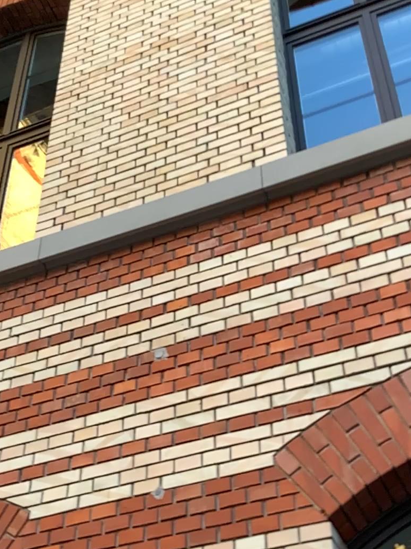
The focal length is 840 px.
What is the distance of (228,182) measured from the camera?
449 centimetres

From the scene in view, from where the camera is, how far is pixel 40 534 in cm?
353

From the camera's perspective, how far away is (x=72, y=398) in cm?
401

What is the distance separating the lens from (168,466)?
353cm

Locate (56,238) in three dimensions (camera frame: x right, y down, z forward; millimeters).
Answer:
(-838, -202, 4822)

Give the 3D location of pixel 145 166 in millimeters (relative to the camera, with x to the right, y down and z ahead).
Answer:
(-352, -625, 5004)

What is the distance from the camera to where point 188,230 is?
14.7ft

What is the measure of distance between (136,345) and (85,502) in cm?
84

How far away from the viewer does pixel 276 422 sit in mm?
3474

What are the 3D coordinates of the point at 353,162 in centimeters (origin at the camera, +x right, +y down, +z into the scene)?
(74, -56, 430)

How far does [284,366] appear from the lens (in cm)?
364

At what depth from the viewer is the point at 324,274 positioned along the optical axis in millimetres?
3920

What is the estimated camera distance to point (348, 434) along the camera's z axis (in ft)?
10.9
